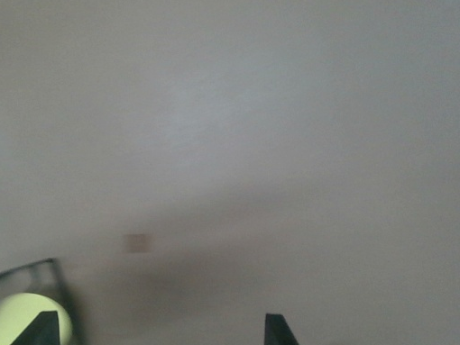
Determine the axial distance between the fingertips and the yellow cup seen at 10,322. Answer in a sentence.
The approach depth from the fingertips to the yellow cup seen at 10,322 is about 13.0 centimeters.
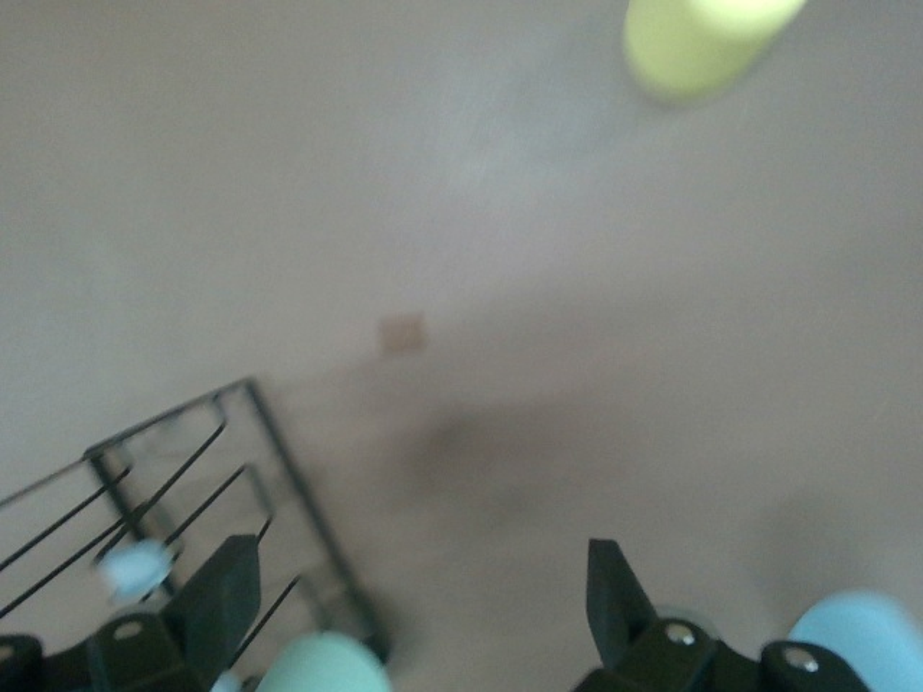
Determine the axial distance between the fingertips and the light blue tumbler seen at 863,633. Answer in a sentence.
The approach depth from the fingertips to the light blue tumbler seen at 863,633 is about 16.0 centimeters.
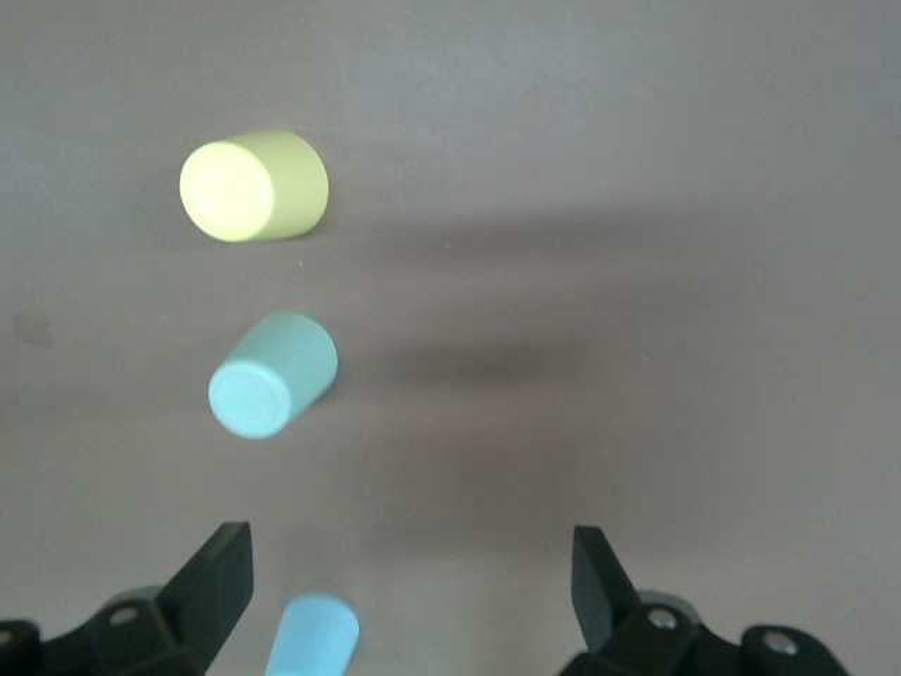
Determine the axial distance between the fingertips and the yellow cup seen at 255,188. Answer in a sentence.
The approach depth from the fingertips to the yellow cup seen at 255,188 is about 16.4 centimeters.
